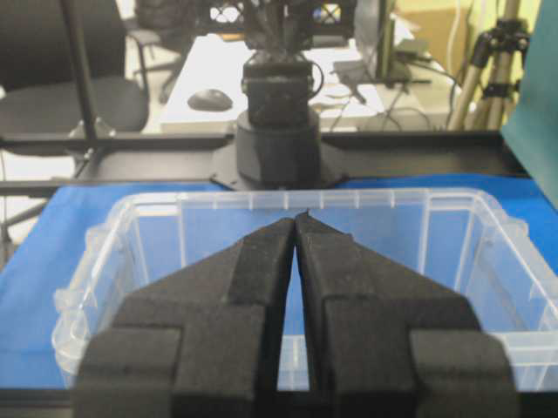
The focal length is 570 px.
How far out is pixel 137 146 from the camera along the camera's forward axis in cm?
78.1

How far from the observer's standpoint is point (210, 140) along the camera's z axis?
77.8 centimetres

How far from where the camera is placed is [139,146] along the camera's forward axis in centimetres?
78.1
